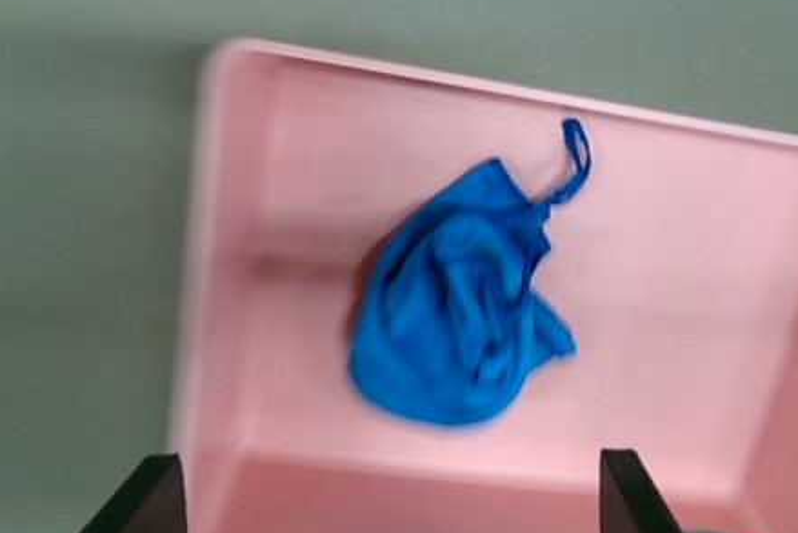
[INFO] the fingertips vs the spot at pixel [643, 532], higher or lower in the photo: higher
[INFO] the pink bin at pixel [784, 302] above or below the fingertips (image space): above
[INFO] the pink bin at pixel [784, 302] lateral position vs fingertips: right 20.1 cm
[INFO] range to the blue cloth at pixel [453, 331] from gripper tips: 16.1 cm
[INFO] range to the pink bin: 38.1 cm
